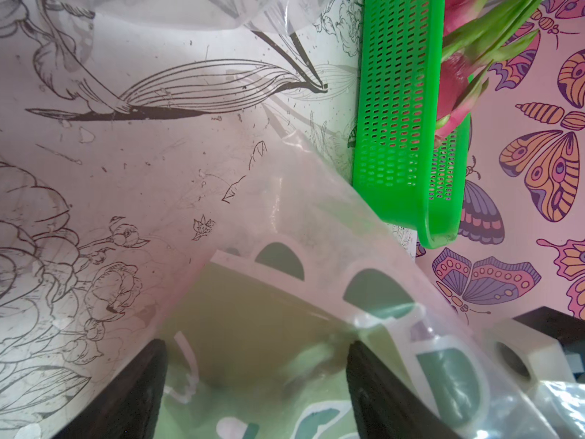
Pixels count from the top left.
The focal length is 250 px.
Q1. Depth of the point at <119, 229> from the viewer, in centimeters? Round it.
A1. 13 cm

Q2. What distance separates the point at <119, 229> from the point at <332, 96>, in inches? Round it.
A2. 11 in

